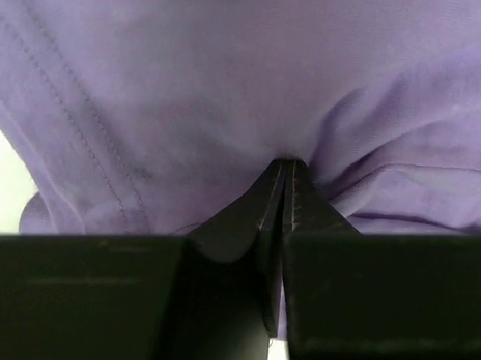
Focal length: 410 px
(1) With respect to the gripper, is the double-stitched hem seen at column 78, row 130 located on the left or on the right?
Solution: left
